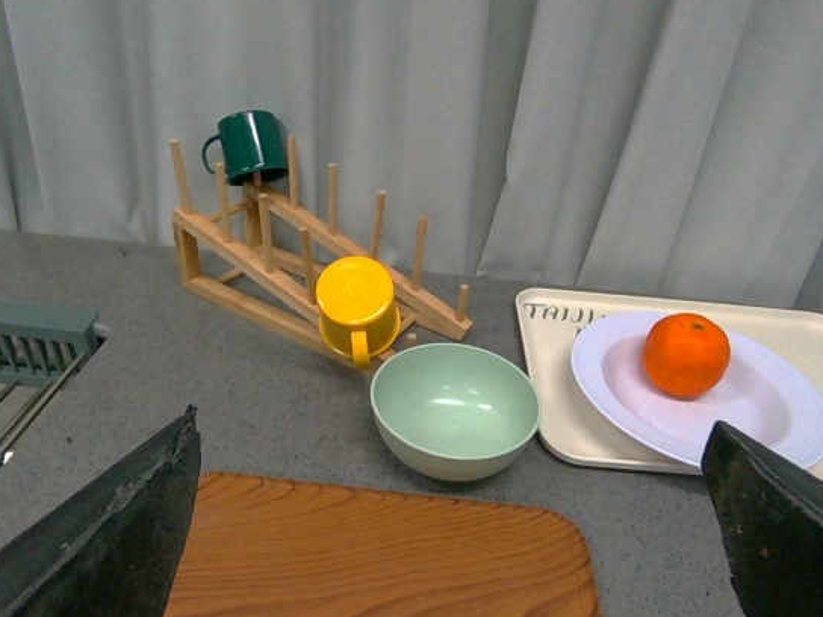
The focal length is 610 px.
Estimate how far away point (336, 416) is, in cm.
54.3
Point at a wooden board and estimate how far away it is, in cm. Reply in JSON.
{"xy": [375, 584], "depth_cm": 39.5}
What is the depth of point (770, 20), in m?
0.582
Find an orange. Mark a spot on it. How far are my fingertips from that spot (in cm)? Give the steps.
Where the fingertips would meet: pixel (452, 437), depth ≈ 10.2 cm
Orange: pixel (687, 354), depth ≈ 54.2 cm
Forward = object depth − fingertip depth = 54.2 − 10.2 = 44.0 cm
Right of the fingertips ≈ 25.7 cm
Down from the fingertips ≈ 0.5 cm
Total distance = √(forward² + right² + down²) = √(44.0² + 25.7² + 0.5²) = 51.0 cm
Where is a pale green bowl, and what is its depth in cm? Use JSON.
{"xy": [453, 410], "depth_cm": 53.8}
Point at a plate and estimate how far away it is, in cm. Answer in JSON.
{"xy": [763, 410], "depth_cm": 57.4}
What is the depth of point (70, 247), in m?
0.793
